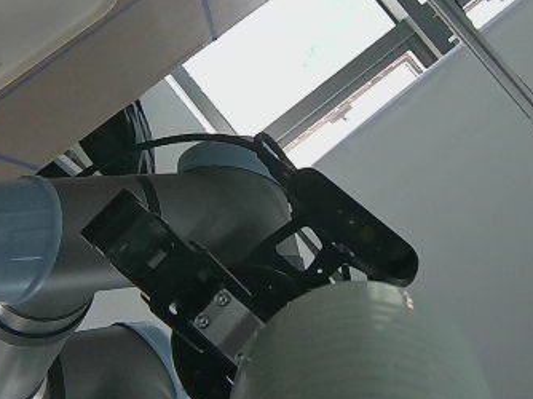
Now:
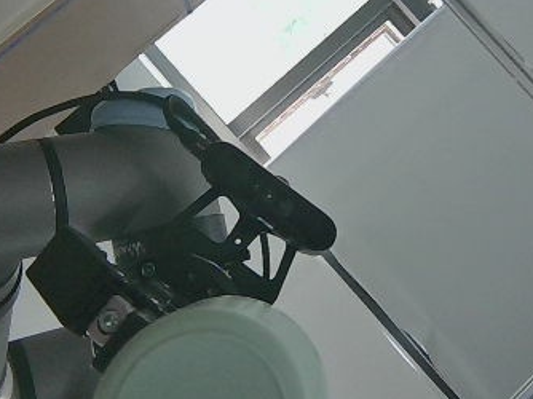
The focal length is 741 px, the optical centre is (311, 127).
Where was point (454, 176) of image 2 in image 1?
[466, 209]
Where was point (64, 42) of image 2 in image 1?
[91, 65]
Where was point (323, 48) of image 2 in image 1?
[344, 74]
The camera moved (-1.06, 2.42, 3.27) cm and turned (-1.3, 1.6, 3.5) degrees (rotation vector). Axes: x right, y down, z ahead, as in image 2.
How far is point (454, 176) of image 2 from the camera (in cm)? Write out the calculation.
In image 1: (466, 209)
Lens distortion: small
Without the rotation = (466, 209) rotated by (1.3, -1.6, -3.5) degrees = (448, 183)
Disparity in y = 183 − 176 = 7 px, too small to triangulate
Estimated depth ≈ 257.4 cm
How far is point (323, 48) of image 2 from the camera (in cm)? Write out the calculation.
In image 1: (344, 74)
Lens distortion: small
Without the rotation = (344, 74) rotated by (1.3, -1.6, -3.5) degrees = (320, 56)
Disparity in y = 56 − 48 = 8 px, too small to triangulate
Estimated depth ≈ 281.8 cm
